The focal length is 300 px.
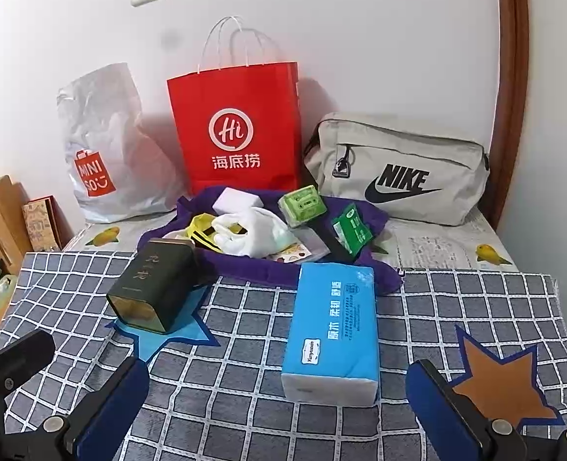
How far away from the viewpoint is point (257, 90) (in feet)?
1.63

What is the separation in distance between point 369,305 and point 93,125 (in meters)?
0.55

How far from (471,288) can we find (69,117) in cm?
73.2

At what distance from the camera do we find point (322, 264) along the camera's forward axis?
1.177 feet

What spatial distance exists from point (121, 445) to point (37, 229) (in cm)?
90.2

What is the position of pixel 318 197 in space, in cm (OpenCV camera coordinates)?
(6.2, -5.9, 53.5)

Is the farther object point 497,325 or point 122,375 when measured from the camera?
point 497,325

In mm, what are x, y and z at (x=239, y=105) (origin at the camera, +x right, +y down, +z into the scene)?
(-77, -228, 513)

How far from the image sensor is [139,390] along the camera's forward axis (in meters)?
0.09

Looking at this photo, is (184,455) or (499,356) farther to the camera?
(499,356)

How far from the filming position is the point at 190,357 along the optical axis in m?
0.32

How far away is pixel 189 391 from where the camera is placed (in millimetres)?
277

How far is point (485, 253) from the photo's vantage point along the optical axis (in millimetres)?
454

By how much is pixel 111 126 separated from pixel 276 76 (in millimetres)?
309

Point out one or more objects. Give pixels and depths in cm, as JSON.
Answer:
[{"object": "white cloth", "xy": [259, 231], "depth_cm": 43.1}, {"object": "blue tissue pack", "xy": [332, 332], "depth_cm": 27.0}, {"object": "grey Nike pouch", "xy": [397, 167], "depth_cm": 51.0}, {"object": "checked cloth", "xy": [252, 431], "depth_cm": 24.1}, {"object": "red paper bag", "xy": [237, 125], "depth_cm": 53.4}, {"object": "purple towel", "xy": [272, 276], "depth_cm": 40.5}]

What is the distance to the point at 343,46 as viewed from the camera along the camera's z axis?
547 millimetres

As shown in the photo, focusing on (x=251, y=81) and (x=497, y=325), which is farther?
(x=251, y=81)

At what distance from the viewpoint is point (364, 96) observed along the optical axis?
0.60m
